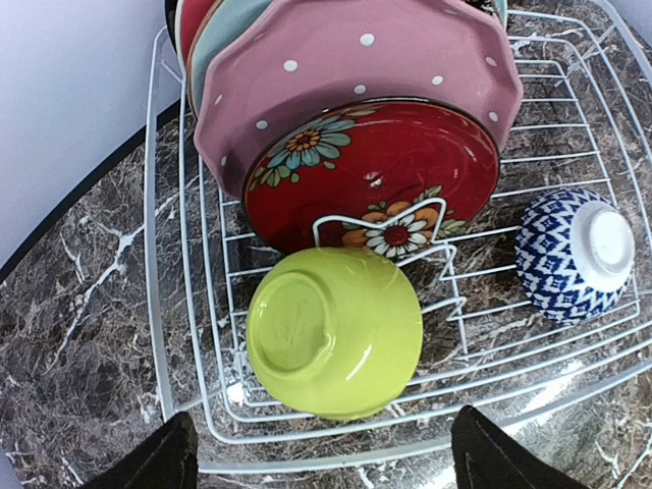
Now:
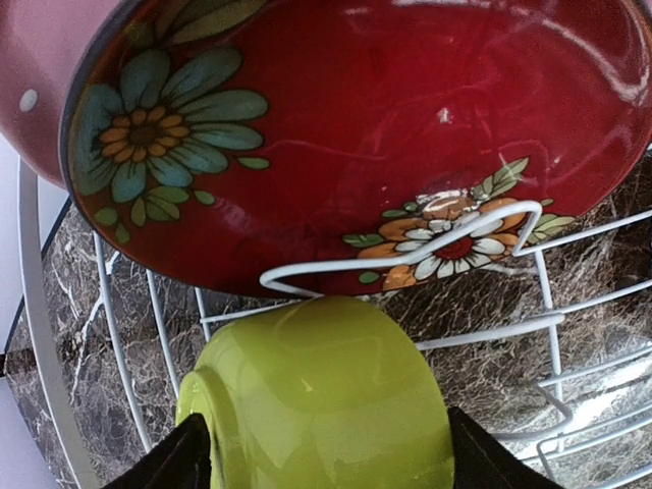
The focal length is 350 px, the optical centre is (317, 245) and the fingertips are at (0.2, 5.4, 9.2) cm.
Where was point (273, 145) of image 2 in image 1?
[341, 158]
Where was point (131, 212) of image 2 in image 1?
[265, 174]
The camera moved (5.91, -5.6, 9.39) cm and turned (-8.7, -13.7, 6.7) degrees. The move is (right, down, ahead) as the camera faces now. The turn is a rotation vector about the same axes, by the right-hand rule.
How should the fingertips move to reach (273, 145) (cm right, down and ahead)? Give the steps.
Match in image 1: (341, 158)
Lens distortion: small
Corrected for the turn = (341, 158) rotated by (8.7, 13.7, -6.7) degrees = (417, 86)
Shift in x = 417 - 273 = 144 px
Pixels from centre = 417 - 317 = 100 px
Depth = (focal length · move right - pixels from centre · move ahead) / shift = (350 · 5.91 - 100 · 9.39) / 144 = (2068.5 - 939) / 144 = 1129.5 / 144 = 7.8 cm
Right of the camera = (x - centre x) · depth / focal length = (273 - 317) · 7.8 / 350 = -1.0 cm
Down from the camera = (y - centre y) · depth / focal length = (145 - 245) · 7.8 / 350 = -2.2 cm
Offset = (right, down, depth) - fingertips = (-1.0, -2.2, 7.8) - (0.2, 5.4, 9.2) = (-1.2, -7.6, -1.4) cm
Between the fingers? no
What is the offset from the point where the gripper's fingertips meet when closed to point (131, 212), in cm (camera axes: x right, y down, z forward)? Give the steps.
Match in image 1: (265, 174)
Lens distortion: too large to triangulate
Depth ≈ 8.5 cm
Right of the camera ≈ -5.0 cm
Down from the camera ≈ -0.9 cm
Offset = (right, down, depth) - fingertips = (-5.0, -0.9, 8.5) - (0.2, 5.4, 9.2) = (-5.2, -6.3, -0.7) cm
Between the fingers? no
